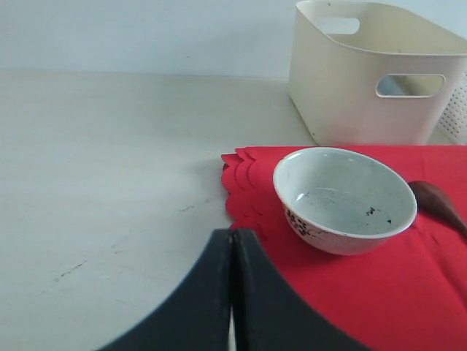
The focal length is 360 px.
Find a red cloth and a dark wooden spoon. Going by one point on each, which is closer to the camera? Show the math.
Red cloth: pixel (396, 296), depth ≈ 28.6 cm
Dark wooden spoon: pixel (433, 201), depth ≈ 35.8 cm
Compare the depths: 28.6 < 35.8
Answer: red cloth
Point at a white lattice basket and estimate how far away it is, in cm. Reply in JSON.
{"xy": [453, 122], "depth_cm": 50.7}
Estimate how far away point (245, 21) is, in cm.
60.2
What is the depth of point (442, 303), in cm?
28.1
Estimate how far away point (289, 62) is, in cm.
63.7
